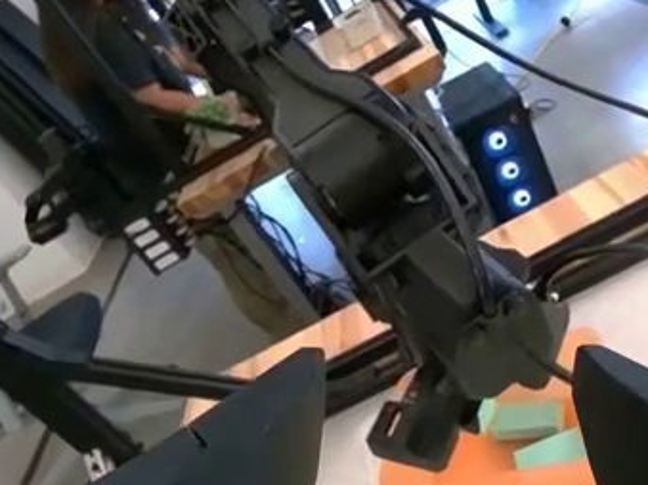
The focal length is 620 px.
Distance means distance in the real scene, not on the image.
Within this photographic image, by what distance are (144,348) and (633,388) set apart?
3063 mm

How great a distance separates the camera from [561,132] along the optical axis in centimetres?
269.2

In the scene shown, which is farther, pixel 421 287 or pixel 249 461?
pixel 421 287

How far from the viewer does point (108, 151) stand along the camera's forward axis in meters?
1.805

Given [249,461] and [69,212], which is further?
[69,212]

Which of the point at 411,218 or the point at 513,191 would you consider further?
the point at 513,191

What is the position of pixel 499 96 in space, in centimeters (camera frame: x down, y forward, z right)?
(-48.7, 204.1, 58.7)

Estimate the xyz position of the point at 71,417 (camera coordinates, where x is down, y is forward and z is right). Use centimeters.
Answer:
(18.2, 67.3, -25.9)

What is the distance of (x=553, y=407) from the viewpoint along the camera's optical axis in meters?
0.501

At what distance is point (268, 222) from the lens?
6.089 ft

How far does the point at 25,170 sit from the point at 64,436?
404.8cm

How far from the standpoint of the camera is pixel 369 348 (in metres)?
0.712

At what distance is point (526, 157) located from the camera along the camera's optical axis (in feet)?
6.859

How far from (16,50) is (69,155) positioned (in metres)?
3.014

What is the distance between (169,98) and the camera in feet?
5.976

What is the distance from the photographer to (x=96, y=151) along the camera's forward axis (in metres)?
1.802

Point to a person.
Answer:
[106, 14]

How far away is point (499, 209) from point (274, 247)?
84.9 centimetres
